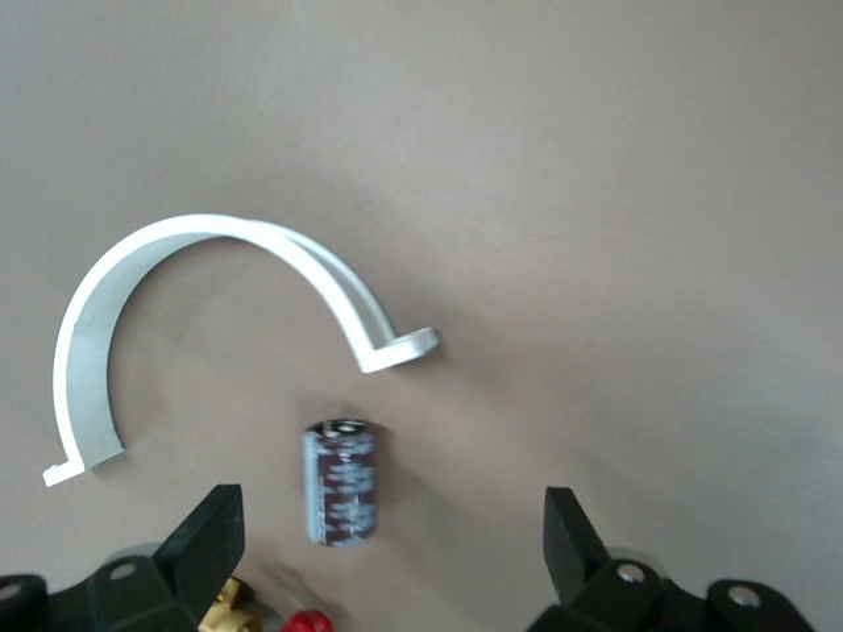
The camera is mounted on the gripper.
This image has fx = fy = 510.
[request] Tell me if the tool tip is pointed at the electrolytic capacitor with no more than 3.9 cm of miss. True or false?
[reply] true
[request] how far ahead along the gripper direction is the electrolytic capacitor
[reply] 5 cm
